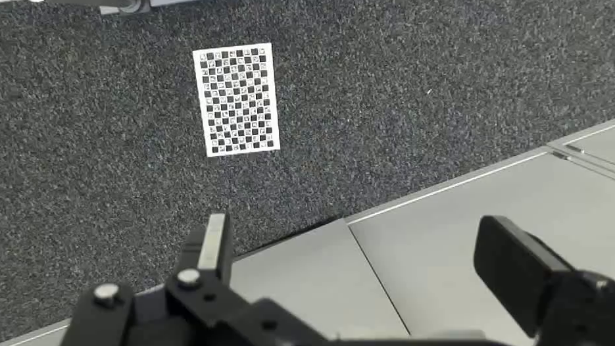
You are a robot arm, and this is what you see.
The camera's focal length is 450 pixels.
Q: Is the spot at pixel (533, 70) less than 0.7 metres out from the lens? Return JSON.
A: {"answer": false}
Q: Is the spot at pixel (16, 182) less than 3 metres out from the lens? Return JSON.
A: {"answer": true}
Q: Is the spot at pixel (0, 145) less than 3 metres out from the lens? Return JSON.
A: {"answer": true}
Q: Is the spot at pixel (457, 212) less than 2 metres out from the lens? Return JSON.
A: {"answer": true}
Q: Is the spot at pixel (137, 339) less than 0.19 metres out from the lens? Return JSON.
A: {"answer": true}
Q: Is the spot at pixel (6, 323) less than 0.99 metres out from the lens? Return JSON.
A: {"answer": false}
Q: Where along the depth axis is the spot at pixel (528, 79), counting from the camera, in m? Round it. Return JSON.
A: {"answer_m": 1.3}
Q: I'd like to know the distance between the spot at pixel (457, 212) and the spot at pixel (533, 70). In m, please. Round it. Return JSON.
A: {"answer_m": 0.5}
